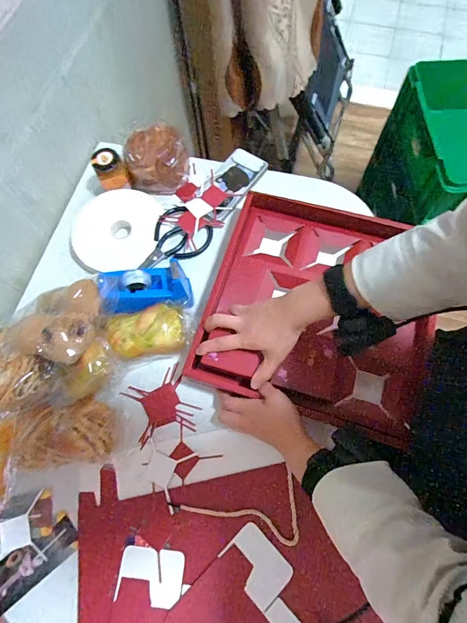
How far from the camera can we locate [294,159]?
1370 millimetres

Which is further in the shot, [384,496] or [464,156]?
[464,156]

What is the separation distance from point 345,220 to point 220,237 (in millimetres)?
221

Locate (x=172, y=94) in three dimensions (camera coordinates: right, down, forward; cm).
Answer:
(-19.2, -68.9, 112.1)

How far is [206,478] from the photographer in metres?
0.49

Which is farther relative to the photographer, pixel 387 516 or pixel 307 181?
pixel 307 181

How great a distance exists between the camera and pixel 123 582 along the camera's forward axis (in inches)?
17.73

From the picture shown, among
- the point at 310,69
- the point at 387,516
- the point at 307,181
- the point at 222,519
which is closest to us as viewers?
the point at 387,516

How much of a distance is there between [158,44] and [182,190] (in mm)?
622

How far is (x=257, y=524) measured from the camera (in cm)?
46.6

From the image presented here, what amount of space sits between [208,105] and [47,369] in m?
1.03

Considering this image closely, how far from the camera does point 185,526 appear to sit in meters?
0.47

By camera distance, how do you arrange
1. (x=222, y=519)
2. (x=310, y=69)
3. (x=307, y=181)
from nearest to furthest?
(x=222, y=519) → (x=307, y=181) → (x=310, y=69)

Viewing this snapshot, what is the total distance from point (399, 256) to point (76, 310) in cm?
40.5

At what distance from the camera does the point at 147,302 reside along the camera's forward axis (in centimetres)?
54.8

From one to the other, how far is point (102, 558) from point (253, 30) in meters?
1.11

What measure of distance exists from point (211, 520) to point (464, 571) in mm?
309

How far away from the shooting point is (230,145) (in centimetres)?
131.1

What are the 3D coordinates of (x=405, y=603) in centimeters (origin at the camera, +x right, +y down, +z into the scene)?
(13.2, 22.5, 25.9)

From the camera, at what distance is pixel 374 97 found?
1.68 m

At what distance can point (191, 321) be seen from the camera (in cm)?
55.9

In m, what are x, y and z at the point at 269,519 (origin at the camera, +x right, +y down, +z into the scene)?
(0.050, 0.284, 0.468)

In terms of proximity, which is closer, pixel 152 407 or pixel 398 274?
pixel 398 274
